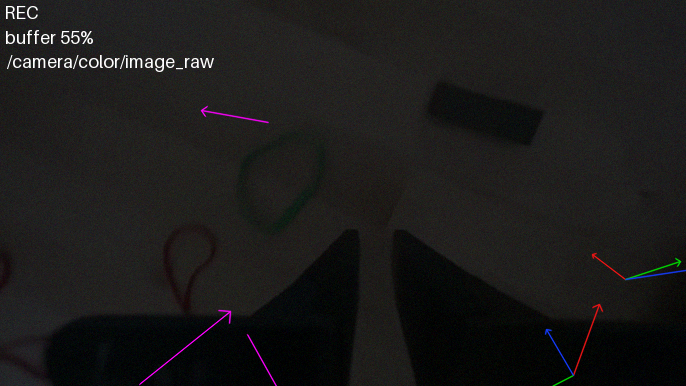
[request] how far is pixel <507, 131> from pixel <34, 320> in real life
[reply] 33.3 centimeters
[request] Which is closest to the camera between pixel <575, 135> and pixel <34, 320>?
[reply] pixel <575, 135>
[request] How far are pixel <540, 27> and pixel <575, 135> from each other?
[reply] 6.6 centimeters
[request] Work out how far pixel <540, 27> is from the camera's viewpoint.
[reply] 20.0 centimeters
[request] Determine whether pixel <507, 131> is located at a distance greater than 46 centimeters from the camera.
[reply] no
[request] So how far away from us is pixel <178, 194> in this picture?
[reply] 22.3 centimeters
